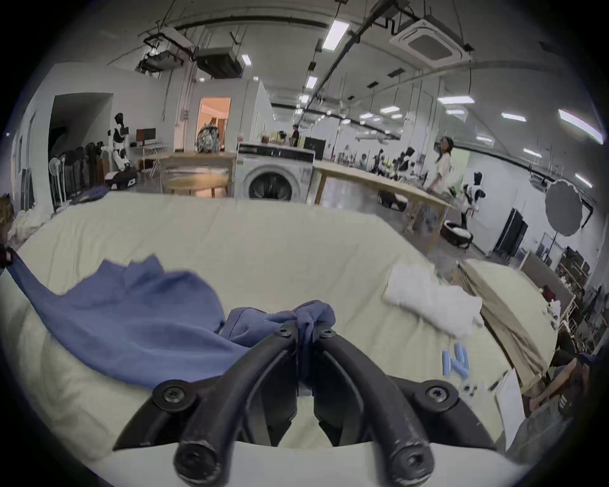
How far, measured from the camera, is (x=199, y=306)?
29.2 centimetres

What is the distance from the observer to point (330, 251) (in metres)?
0.56

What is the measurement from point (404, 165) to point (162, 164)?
436.5 cm

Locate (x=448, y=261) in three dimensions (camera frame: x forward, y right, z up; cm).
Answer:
(215.0, 218.2, -26.9)

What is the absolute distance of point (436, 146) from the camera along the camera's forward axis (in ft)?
15.89

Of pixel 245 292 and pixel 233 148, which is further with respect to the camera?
pixel 233 148

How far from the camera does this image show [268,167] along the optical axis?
1.27m

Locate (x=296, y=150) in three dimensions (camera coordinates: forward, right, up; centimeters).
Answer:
(123.9, -5.8, 69.9)

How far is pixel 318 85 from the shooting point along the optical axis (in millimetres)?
5378

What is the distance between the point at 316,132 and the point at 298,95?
77.92 inches

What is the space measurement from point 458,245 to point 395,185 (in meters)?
2.53

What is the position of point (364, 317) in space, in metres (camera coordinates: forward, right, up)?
(0.355, 0.130, -0.160)

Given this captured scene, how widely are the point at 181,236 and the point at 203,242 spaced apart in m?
0.09

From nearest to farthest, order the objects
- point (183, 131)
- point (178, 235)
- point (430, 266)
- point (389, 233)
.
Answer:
point (178, 235)
point (430, 266)
point (389, 233)
point (183, 131)

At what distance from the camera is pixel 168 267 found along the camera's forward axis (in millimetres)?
361

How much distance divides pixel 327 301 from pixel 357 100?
9121 mm

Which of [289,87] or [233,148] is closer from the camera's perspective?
[233,148]

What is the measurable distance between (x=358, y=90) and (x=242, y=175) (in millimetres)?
8385

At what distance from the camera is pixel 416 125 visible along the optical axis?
180.17 inches

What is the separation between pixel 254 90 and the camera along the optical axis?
4376 mm

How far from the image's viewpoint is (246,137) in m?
5.16

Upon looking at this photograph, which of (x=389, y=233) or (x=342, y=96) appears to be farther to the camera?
(x=342, y=96)

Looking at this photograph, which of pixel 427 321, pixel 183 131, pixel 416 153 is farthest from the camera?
pixel 416 153
